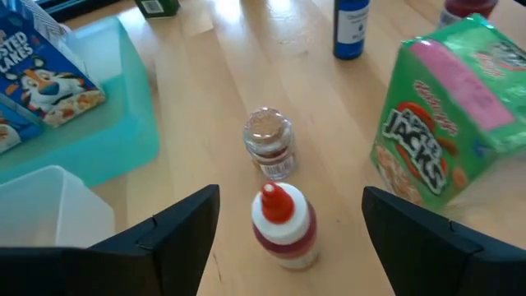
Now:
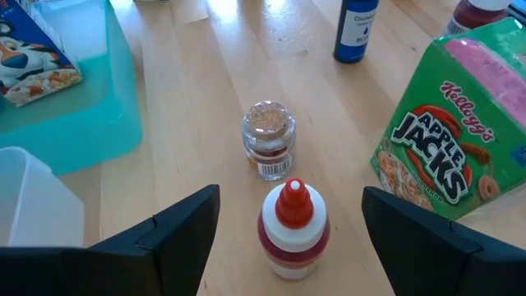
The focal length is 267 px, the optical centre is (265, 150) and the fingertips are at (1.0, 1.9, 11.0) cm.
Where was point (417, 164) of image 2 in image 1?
[406, 157]
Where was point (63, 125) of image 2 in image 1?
[90, 143]
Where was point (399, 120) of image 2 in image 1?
[386, 116]
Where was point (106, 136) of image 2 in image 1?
[127, 149]
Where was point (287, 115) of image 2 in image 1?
[282, 119]
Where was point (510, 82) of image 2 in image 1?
[466, 80]
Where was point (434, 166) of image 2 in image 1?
[418, 159]
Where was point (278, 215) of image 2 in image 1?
[263, 213]
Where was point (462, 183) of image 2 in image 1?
[440, 174]
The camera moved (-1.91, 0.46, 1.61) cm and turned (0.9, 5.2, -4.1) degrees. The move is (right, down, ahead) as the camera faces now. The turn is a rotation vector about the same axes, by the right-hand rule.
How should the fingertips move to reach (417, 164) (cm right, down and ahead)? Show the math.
Same point in image 1: (406, 157)
Lens distortion: small
Corrected for the turn = (406, 157) rotated by (-0.9, -5.2, 4.1) degrees = (376, 170)
Shift in x = 376 - 417 = -41 px
Pixels from centre = 376 - 265 = 111 px
Depth = (focal length * move right - pixels from centre * move ahead) / shift = (267 * (-1.91) - 111 * 1.61) / (-41) = (-509.97 - 178.71) / (-41) = -688.68 / (-41) = 16.8 cm
Right of the camera = (x - centre x) * depth / focal length = (417 - 265) * 16.8 / 267 = 9.6 cm
Down from the camera = (y - centre y) * depth / focal length = (164 - 150) * 16.8 / 267 = 0.9 cm
Offset = (right, down, depth) - fingertips = (9.6, 0.9, 16.8) - (1.0, 1.9, 11.0) = (8.6, -1.0, 5.8) cm
Would the fingertips close on that exact spot? no
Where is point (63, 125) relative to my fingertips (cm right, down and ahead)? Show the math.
Same point in image 1: (90, 143)
Lens distortion: small
Corrected for the turn = (90, 143) rotated by (-0.9, -5.2, 4.1) degrees = (54, 133)
Shift in x = 54 - 63 = -9 px, too small to triangulate
Depth by eye ≈ 19.5 cm
Right of the camera ≈ -14.9 cm
Down from the camera ≈ -1.9 cm
Offset = (right, down, depth) - fingertips = (-14.9, -1.9, 19.5) - (1.0, 1.9, 11.0) = (-15.9, -3.8, 8.5) cm
Would the fingertips close on that exact spot? no
